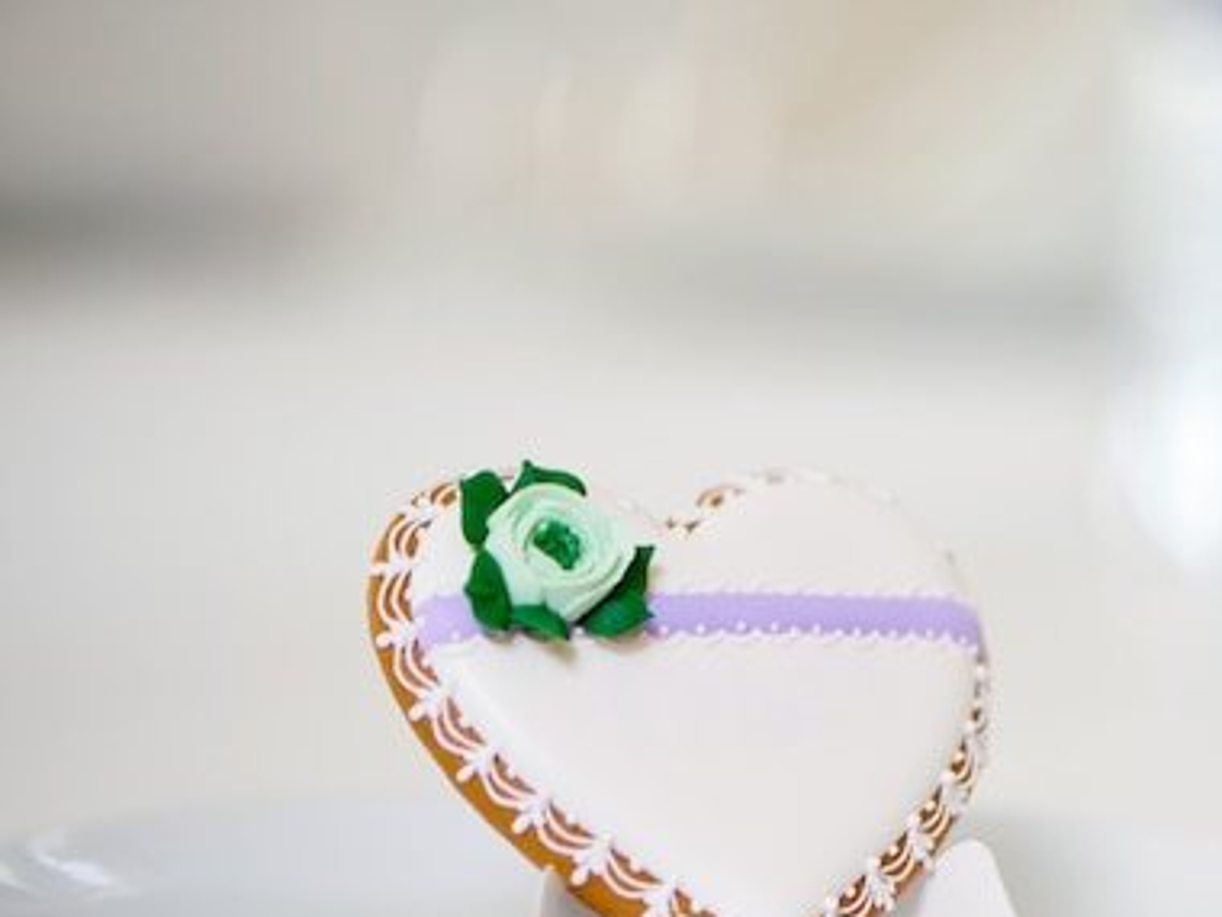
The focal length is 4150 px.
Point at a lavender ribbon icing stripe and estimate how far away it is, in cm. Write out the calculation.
Location: (750, 619)
Opposite edges: (416, 612), (975, 612)
Size in pixels = 975 - 416 = 559 px
Actual size ≈ 7.3 cm
Depth = focal length * actual size / size in pixels = 4150 * 7.3 / 559 = 54.2 cm
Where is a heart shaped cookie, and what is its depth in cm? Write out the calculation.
Location: (693, 703)
Opposite edges: (371, 574), (963, 805)
Size in pixels = sqrt((963 - 371)^2 + (805 - 574)^2) = 635 px
Actual size ≈ 8.1 cm
Depth = focal length * actual size / size in pixels = 4150 * 8.1 / 635 = 52.9 cm
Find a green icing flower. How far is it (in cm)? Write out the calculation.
Location: (551, 558)
Opposite edges: (461, 497), (647, 619)
Size in pixels = sqrt((647 - 461)^2 + (619 - 497)^2) = 222 px
Actual size ≈ 2.8 cm
Depth = focal length * actual size / size in pixels = 4150 * 2.8 / 222 = 52.3 cm
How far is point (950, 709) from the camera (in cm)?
54.9
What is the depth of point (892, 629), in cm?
54.8
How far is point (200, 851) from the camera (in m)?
0.591
